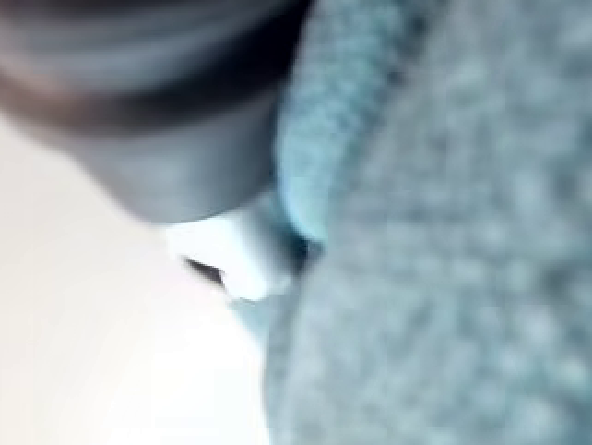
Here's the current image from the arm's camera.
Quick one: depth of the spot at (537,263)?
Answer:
7.0 centimetres
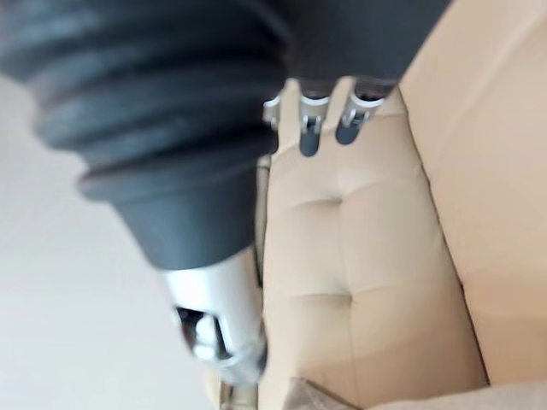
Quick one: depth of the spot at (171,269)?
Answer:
6.8 centimetres
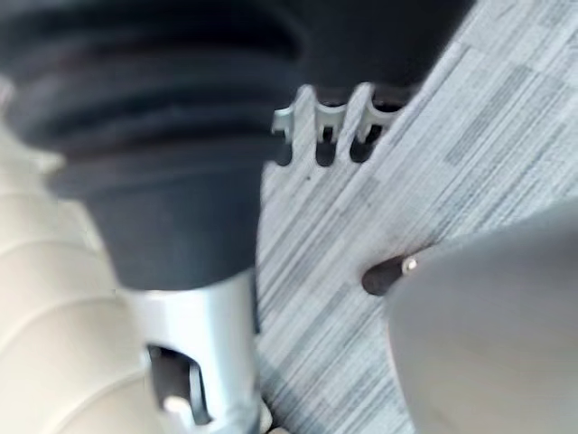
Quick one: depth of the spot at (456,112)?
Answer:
48.9 centimetres
